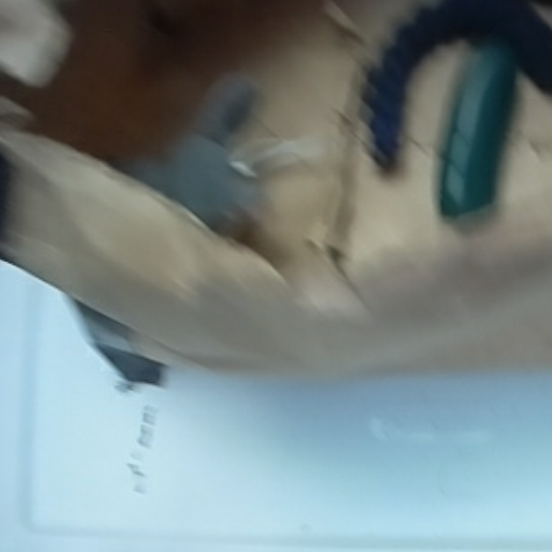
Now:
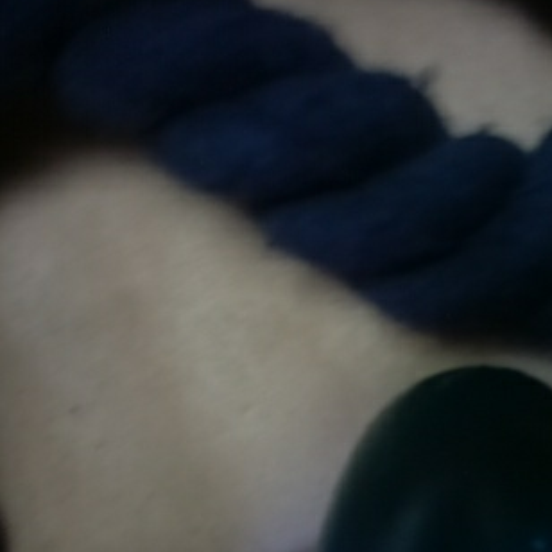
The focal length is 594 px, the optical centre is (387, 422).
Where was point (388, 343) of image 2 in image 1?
[536, 88]
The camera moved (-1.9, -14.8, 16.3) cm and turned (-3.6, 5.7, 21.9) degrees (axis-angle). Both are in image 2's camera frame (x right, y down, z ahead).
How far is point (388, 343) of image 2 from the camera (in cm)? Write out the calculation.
In image 1: (536, 88)
Lens distortion: too large to triangulate
Estimated depth ≈ 6.0 cm
